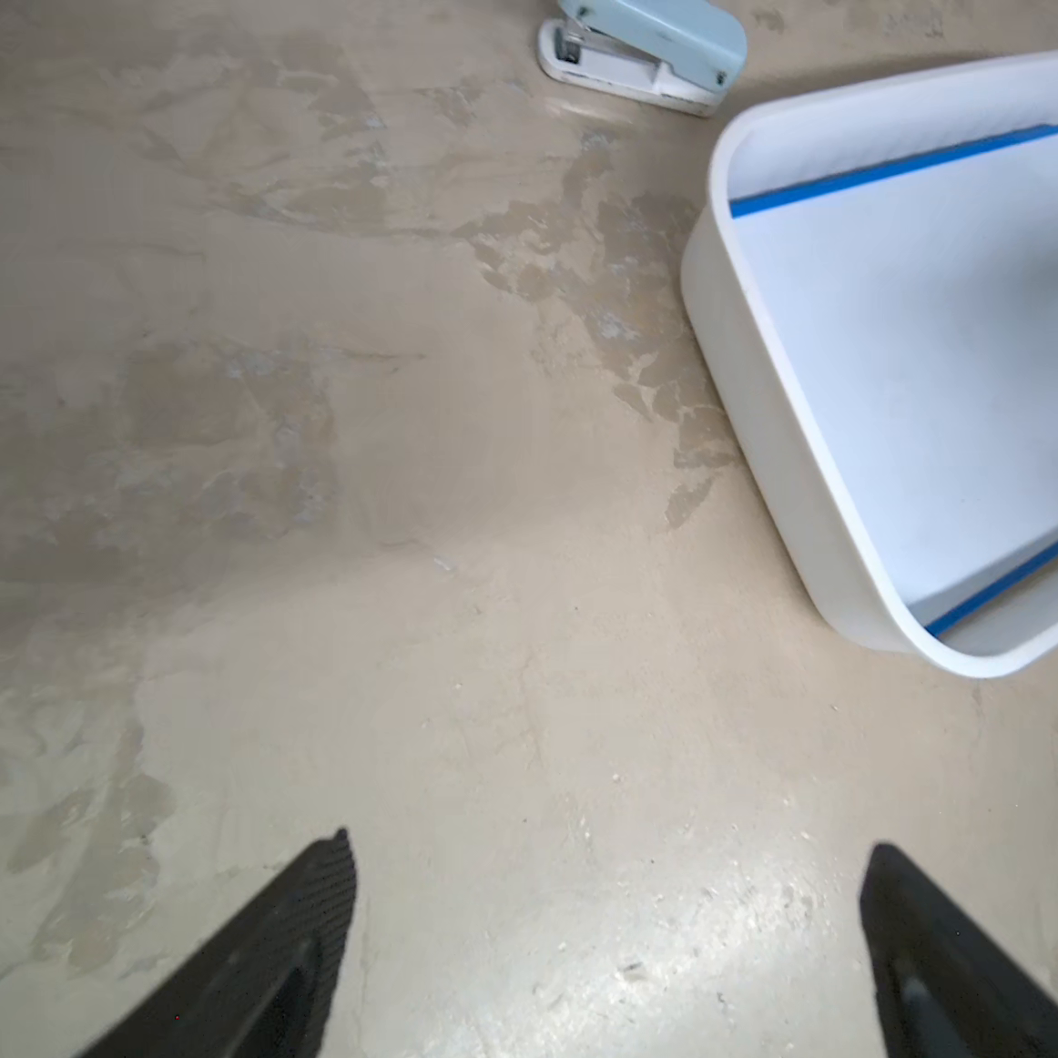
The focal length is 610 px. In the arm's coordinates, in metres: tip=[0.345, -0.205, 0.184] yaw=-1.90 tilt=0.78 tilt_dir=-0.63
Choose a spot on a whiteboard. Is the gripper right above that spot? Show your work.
Whiteboard: pixel (965, 368)
Spot straight below the gripper: (495, 775)
Offset right in the picture ≈ 0.241 m
Offset up in the picture ≈ 0.192 m
Picture right, in the arm's axes = (cos(yaw), sin(yaw)) = (cos(-1.90), sin(-1.90)) = (-0.323, -0.946)
Picture up, in the arm's axes = (-sin(yaw), cos(yaw)) = (0.946, -0.323)
Move = offset right × picture right + offset up × picture up = 0.241 × (-0.323, -0.946) + 0.192 × (0.946, -0.323) = (0.104, -0.290) m
New position = tip + move = (0.345, -0.205) + (0.104, -0.290) = (0.449, -0.495) m
Distance to move = √(0.104² + (-0.290)²) = 0.308 m
Lined up (within 0.02 m)? 0.308 ≥ 0.02, so no
